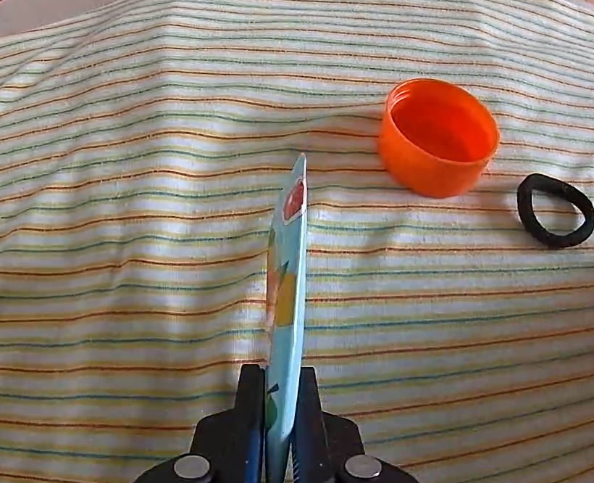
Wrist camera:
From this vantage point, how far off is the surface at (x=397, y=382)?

Roughly 13.3 centimeters from the viewpoint.

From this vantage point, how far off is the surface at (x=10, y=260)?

Roughly 14.0 centimeters from the viewpoint.

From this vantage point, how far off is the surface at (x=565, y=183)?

Roughly 17.2 centimeters from the viewpoint.

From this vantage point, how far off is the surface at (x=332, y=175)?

Roughly 16.6 centimeters from the viewpoint.

